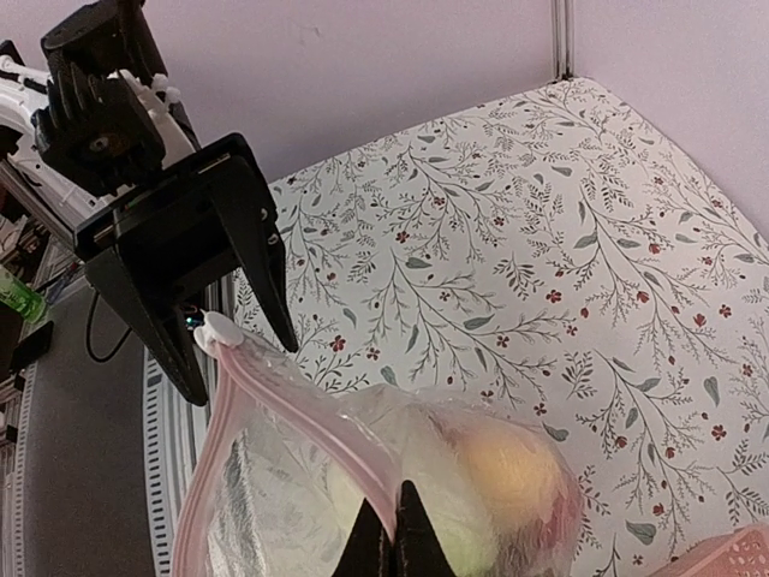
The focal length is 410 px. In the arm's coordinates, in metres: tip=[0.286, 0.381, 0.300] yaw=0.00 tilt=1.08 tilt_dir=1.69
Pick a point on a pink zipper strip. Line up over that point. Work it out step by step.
Pink zipper strip: at (302, 410)
Spot straight below the gripper: (467, 524)
Error right in the picture ≈ -0.020 m
Error up in the picture ≈ 0.020 m
Picture right, in the arm's axes = (cos(yaw), sin(yaw)) = (cos(0.00), sin(0.00)) = (1.000, 0.000)
Picture up, in the arm's axes = (-sin(yaw), cos(yaw)) = (0.000, 1.000)
Move = error right * picture right + error up * picture up = -0.020 * (1.000, 0.000) + 0.020 * (0.000, 1.000) = (-0.020, 0.020) m
New position = tip + move = (0.286, 0.381) + (-0.020, 0.020) = (0.266, 0.401) m
Length of the move = sqrt((-0.020)^2 + 0.020^2) = 0.028 m
Lined up before the move (within 0.02 m)? 0.028 >= 0.02, so no
